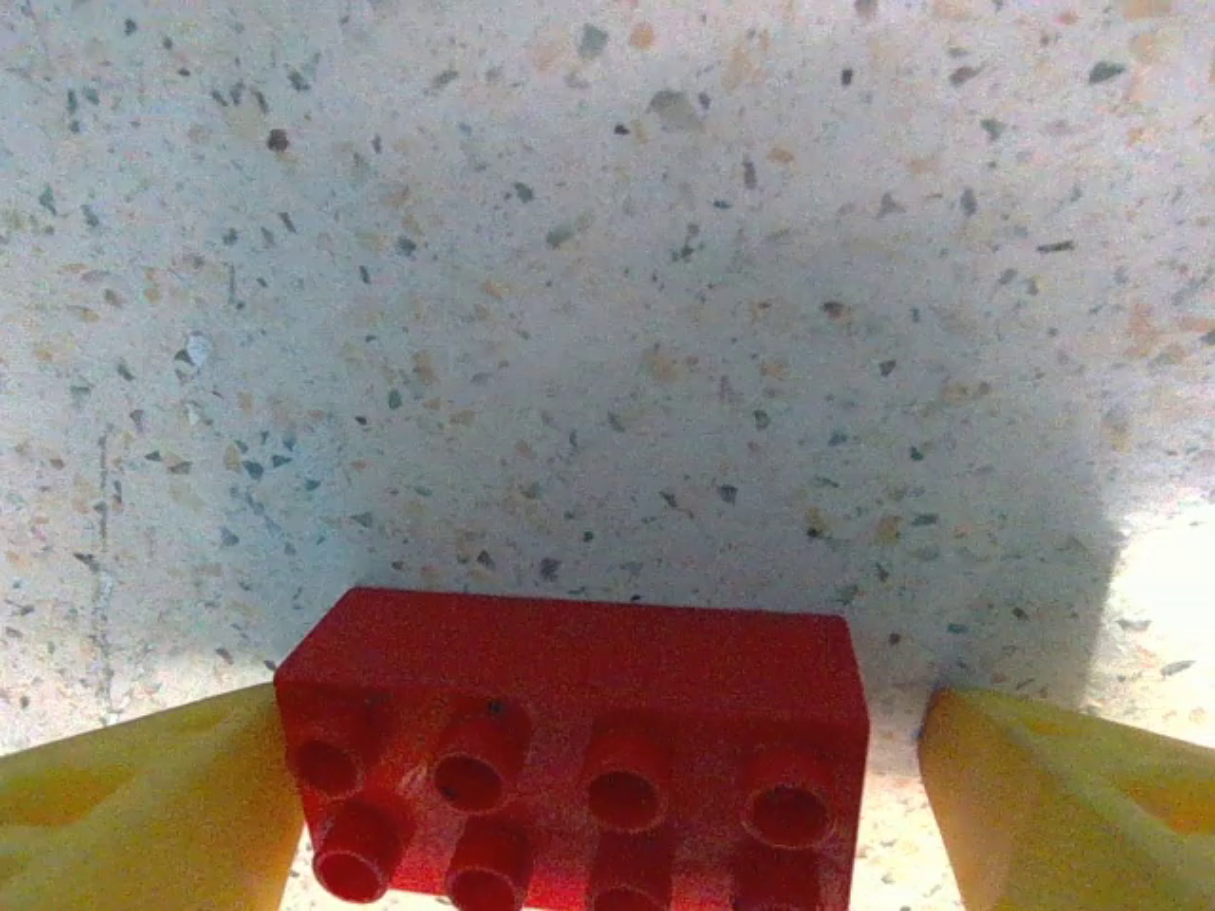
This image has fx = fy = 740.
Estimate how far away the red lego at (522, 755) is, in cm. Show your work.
Actual size: about 6.2 cm
Edge pixels: (287, 741), (861, 776)
Apparent size = sqrt((861 - 287)^2 + (776 - 741)^2) = 575 px
Distance from the camera = focal length * actual size / apparent size = 740 * 6.2 / 575 = 8.0 cm
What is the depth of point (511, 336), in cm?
8.2
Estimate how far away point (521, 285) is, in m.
0.08
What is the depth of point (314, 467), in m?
0.09
